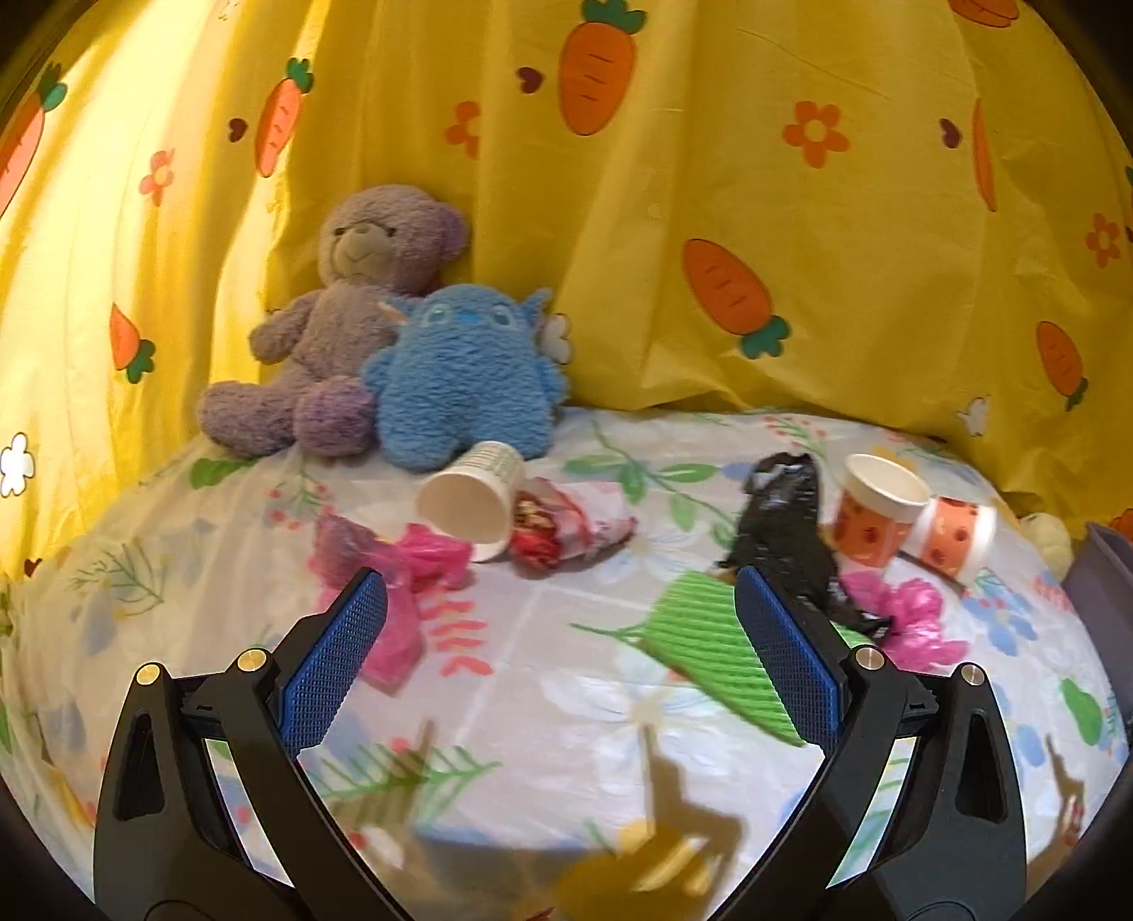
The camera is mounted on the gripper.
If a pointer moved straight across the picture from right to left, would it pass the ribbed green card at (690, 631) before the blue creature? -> Yes.
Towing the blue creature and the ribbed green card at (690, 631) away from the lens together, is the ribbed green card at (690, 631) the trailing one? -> Yes.
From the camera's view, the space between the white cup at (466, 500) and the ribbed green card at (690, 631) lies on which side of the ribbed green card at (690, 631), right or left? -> Left.
